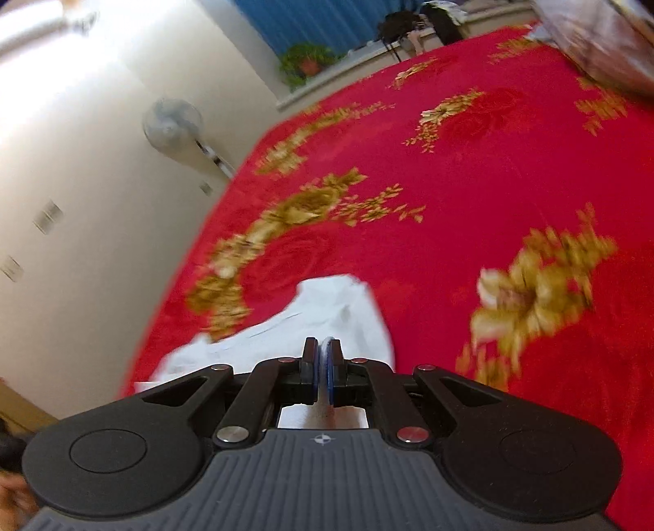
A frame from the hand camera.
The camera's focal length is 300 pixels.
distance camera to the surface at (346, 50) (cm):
202.0
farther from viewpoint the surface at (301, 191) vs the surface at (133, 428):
surface at (301, 191)
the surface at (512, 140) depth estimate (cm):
45.5
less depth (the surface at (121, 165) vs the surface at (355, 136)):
surface at (355, 136)
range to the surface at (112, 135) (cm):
152.1
